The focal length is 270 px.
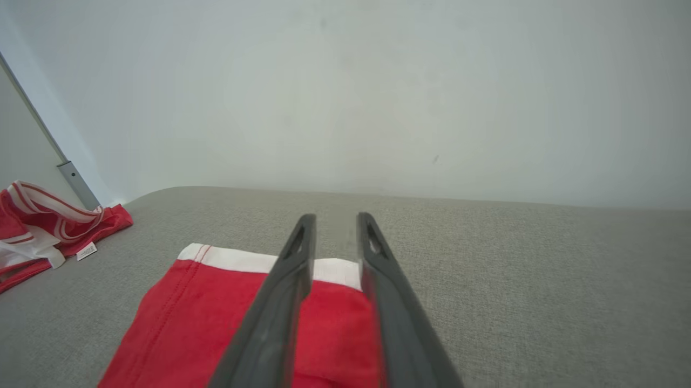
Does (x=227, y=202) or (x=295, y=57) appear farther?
(x=295, y=57)

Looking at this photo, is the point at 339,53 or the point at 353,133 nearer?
the point at 339,53

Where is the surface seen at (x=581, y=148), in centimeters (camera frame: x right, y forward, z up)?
(34.6, 37.2, 6.6)

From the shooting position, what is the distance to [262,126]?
55.3 centimetres

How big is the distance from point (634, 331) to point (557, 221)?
5.16 inches

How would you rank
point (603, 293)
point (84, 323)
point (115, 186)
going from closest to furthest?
point (603, 293) < point (84, 323) < point (115, 186)

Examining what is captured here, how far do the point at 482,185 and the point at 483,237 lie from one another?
22.3 centimetres

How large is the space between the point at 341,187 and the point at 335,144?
0.094 meters

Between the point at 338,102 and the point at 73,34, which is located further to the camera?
the point at 73,34

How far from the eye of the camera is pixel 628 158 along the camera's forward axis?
1.166 feet

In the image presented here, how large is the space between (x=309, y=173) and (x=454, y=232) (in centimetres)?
36.3

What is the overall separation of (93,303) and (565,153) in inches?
24.48

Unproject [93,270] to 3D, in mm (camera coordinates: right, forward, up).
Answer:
(-302, 307, -93)

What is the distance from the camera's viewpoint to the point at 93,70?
66.7 cm

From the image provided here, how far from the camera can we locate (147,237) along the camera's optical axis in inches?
13.78

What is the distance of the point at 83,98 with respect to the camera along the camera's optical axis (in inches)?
28.96

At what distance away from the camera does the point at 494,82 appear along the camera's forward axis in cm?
37.3

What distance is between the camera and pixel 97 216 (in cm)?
39.5

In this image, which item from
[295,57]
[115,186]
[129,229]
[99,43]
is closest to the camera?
[129,229]

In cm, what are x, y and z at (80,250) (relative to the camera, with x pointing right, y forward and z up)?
(-37.0, 35.5, -8.0)

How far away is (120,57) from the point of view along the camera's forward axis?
0.612 meters

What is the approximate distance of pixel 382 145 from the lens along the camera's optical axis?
0.479 metres

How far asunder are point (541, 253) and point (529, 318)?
0.077 m
